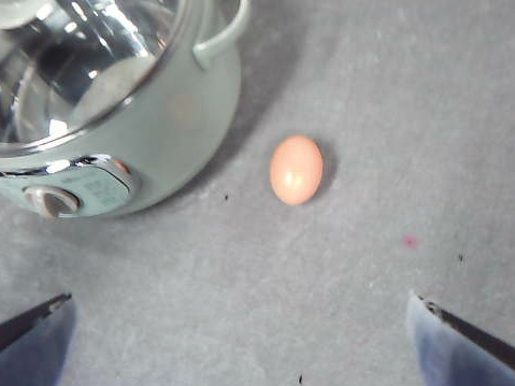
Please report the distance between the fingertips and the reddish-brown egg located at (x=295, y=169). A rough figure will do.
0.25 metres
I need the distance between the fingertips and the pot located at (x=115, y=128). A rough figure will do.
0.22 metres
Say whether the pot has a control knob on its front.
Yes, it does.
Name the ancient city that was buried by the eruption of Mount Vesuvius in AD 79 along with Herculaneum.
Pompeii
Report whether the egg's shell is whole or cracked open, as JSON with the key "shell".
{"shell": "whole"}
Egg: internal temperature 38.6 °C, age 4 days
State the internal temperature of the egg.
The egg's internal temperature is 38.6 °C.
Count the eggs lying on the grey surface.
There is one egg on the grey surface.
